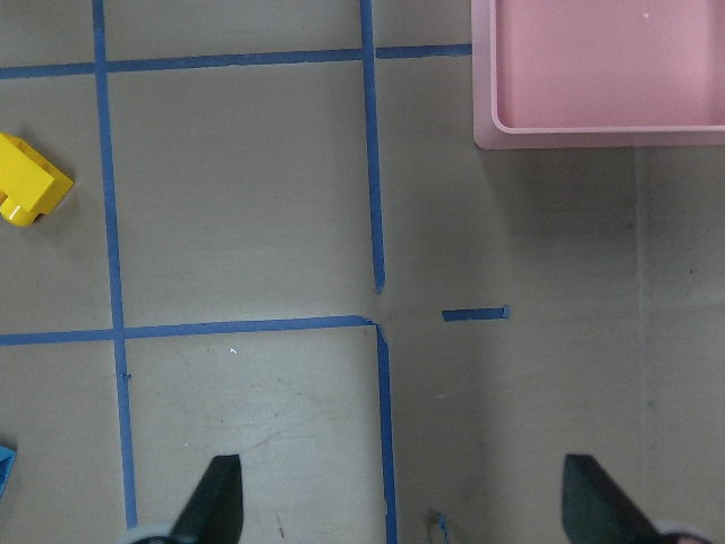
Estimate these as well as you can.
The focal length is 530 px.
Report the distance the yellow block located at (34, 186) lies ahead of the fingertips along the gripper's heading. The fingertips would come level with the yellow block located at (34, 186) after a forward move of 29.3 cm.
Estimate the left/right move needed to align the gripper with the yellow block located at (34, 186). The lateral move that lines the hand up with the yellow block located at (34, 186) is 29.4 cm left.
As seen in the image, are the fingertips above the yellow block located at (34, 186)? No.
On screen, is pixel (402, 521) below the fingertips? Yes.
